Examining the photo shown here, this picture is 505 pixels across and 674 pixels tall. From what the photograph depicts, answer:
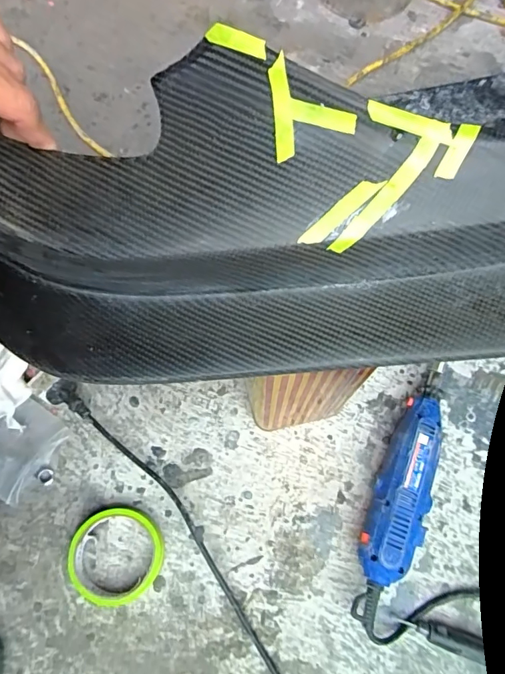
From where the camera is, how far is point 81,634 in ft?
1.44

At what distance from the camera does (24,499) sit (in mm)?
482

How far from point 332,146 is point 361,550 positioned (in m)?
0.37

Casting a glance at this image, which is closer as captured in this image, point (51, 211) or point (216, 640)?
point (51, 211)

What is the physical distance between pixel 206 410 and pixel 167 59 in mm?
585

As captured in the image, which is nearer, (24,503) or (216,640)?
(216,640)

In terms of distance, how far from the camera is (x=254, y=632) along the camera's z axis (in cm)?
43.6

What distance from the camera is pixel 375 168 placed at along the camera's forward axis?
9.12 inches

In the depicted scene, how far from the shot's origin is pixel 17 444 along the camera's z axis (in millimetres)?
496

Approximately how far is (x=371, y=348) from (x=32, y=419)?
0.42 m

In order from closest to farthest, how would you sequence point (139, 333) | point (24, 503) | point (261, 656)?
point (139, 333), point (261, 656), point (24, 503)

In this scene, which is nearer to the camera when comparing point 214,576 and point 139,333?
point 139,333

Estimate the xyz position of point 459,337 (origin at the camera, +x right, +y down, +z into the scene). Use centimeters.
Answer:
(12.0, 0.0, 25.5)

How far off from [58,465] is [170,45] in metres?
0.67

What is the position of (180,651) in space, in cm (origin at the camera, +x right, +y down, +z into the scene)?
(-7.1, 31.0, 43.5)

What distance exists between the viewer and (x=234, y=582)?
45.1 centimetres

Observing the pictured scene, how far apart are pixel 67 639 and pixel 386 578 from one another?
31.8 cm

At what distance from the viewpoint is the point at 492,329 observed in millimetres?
255

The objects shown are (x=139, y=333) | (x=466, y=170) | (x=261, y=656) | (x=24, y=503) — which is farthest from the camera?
(x=24, y=503)

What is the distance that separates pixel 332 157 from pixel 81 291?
0.17 metres

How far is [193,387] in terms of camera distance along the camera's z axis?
52.4 centimetres

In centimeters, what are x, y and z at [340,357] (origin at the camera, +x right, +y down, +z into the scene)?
(5.1, 1.2, 25.6)

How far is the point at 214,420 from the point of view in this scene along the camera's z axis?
51.1 centimetres
